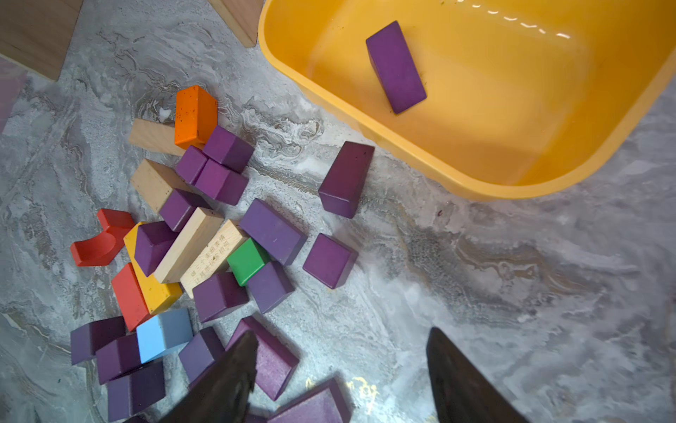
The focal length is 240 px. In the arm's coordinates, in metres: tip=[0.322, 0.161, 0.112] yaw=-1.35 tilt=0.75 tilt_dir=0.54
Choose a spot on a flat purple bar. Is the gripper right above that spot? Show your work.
Flat purple bar: pixel (272, 361)
Where the gripper would land: (374, 307)
Gap right in the picture ~ -0.082 m
Gap up in the picture ~ -0.040 m
Picture right, in the arm's axes = (cos(yaw), sin(yaw)) = (cos(-1.35), sin(-1.35)) = (0.219, -0.976)
Picture up, in the arm's axes = (-sin(yaw), cos(yaw)) = (0.976, 0.219)
Move = gap right * picture right + gap up * picture up = -0.082 * (0.219, -0.976) + (-0.040) * (0.976, 0.219) = (-0.057, 0.071) m
Target = tip + move = (0.322, 0.161) + (-0.057, 0.071) = (0.265, 0.232) m
Distance to move = sqrt((-0.057)**2 + 0.071**2) = 0.091 m
Lined up (within 0.02 m)? 0.091 >= 0.02, so no
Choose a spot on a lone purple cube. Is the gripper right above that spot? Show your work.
Lone purple cube: pixel (329, 259)
Where the gripper would land: (374, 307)
Gap right in the picture ~ -0.029 m
Gap up in the picture ~ 0.034 m
Picture right, in the arm's axes = (cos(yaw), sin(yaw)) = (cos(-1.35), sin(-1.35)) = (0.219, -0.976)
Picture up, in the arm's axes = (-sin(yaw), cos(yaw)) = (0.976, 0.219)
Move = gap right * picture right + gap up * picture up = -0.029 * (0.219, -0.976) + 0.034 * (0.976, 0.219) = (0.027, 0.036) m
Target = tip + move = (0.322, 0.161) + (0.027, 0.036) = (0.349, 0.197) m
Distance to move = sqrt(0.027**2 + 0.036**2) = 0.045 m
Lined up (within 0.02 m)? 0.045 >= 0.02, so no
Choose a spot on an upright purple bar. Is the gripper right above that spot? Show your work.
Upright purple bar: pixel (345, 179)
Where the gripper would land: (374, 307)
Gap right in the picture ~ -0.018 m
Gap up in the picture ~ 0.095 m
Picture right, in the arm's axes = (cos(yaw), sin(yaw)) = (cos(-1.35), sin(-1.35)) = (0.219, -0.976)
Picture up, in the arm's axes = (-sin(yaw), cos(yaw)) = (0.976, 0.219)
Move = gap right * picture right + gap up * picture up = -0.018 * (0.219, -0.976) + 0.095 * (0.976, 0.219) = (0.089, 0.038) m
Target = tip + move = (0.322, 0.161) + (0.089, 0.038) = (0.411, 0.199) m
Distance to move = sqrt(0.089**2 + 0.038**2) = 0.097 m
Lined up (within 0.02 m)? 0.097 >= 0.02, so no
